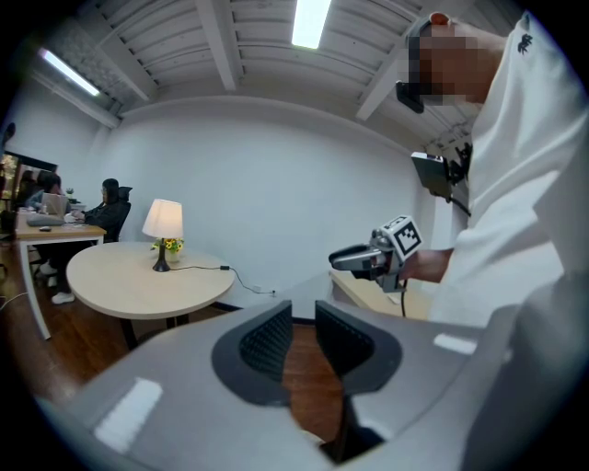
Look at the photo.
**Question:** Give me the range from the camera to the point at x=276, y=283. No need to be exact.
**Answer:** The point at x=276, y=283 sits about 143 centimeters away.

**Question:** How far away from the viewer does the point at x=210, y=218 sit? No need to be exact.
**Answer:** Its depth is about 132 centimeters.

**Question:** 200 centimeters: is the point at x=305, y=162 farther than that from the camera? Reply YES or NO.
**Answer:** NO.

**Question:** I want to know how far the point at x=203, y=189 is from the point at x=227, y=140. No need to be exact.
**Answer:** Somewhere around 60 centimeters.

